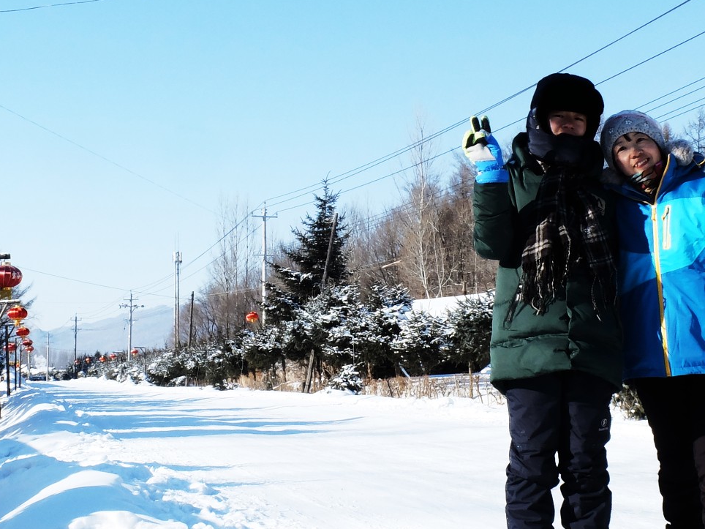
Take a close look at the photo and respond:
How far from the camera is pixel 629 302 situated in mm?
3386

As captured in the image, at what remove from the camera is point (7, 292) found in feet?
71.8

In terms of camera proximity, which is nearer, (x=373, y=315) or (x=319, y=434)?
(x=319, y=434)

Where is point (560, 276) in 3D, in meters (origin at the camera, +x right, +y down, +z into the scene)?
(0.70, 0.03, 3.18)

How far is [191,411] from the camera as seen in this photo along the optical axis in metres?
21.2

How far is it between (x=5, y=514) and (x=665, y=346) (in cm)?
410

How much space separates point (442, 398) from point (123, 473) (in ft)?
49.0

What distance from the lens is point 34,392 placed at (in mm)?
42676

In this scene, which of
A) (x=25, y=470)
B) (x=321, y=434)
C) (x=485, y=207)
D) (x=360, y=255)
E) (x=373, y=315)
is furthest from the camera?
(x=360, y=255)

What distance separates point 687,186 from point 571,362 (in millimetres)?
781

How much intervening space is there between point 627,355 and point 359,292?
27.2m

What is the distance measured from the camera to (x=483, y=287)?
177 ft

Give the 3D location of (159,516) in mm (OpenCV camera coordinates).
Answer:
(-1129, 1450, 5419)

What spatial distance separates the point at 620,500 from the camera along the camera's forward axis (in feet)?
20.5

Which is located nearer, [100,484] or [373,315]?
[100,484]

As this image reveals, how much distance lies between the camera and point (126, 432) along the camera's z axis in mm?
14662

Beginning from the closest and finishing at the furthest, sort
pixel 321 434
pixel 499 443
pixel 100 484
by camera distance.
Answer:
pixel 100 484, pixel 499 443, pixel 321 434

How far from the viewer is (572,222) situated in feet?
10.5

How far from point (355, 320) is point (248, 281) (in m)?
35.3

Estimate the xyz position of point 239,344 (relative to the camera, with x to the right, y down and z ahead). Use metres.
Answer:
(-5.05, 3.48, 40.66)

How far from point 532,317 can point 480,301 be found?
22026 millimetres

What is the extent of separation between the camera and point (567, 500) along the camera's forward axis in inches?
131

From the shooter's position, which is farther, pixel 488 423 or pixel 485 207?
pixel 488 423
